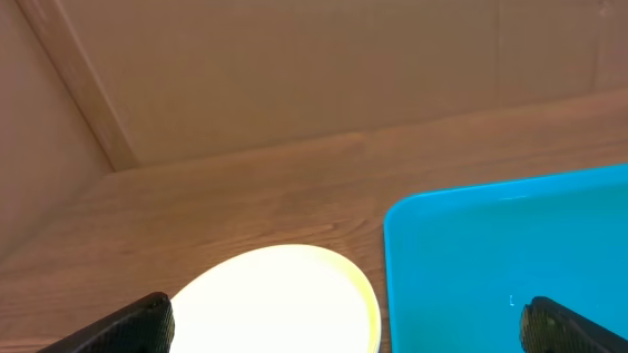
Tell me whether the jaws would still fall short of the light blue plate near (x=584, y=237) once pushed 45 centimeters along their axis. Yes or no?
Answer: no
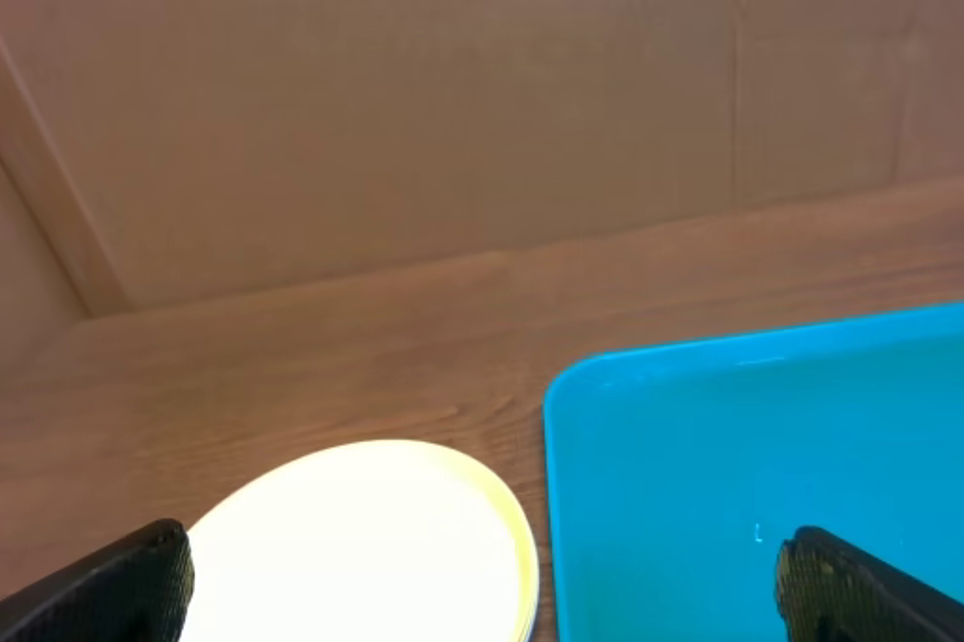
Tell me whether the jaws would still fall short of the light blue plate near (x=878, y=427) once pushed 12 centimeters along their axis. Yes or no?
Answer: yes
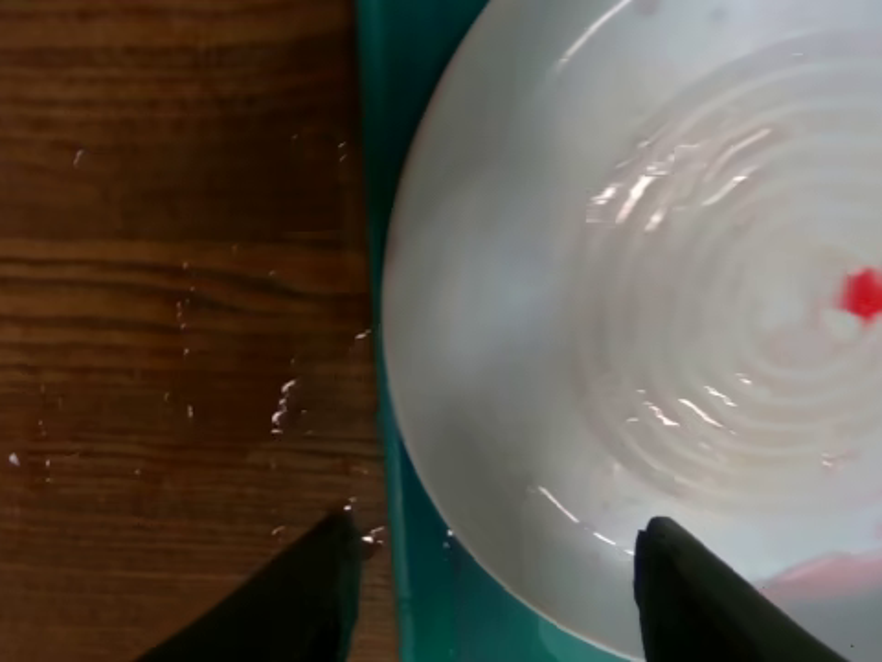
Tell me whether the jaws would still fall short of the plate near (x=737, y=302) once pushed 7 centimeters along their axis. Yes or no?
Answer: no
